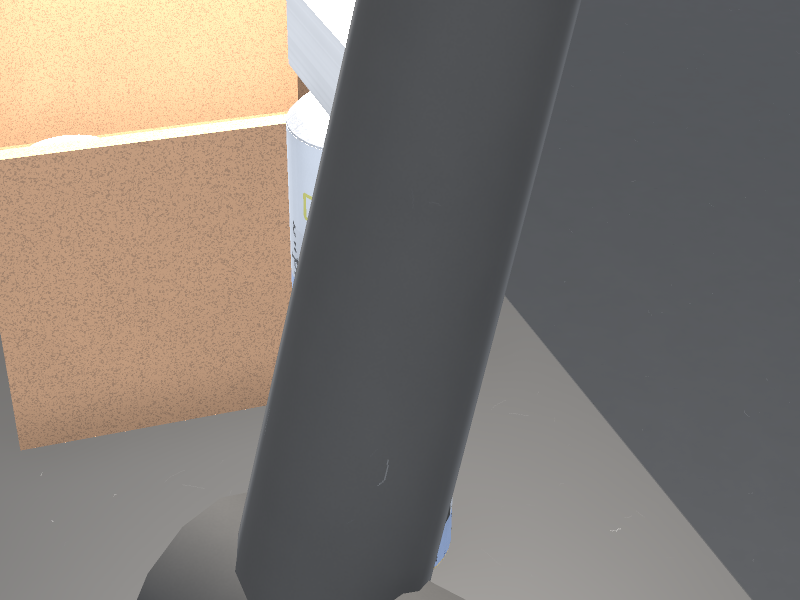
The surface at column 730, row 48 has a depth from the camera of 3711mm.
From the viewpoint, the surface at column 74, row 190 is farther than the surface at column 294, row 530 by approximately 302mm.
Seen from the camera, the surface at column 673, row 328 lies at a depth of 2562mm.
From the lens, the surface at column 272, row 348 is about 760mm away.
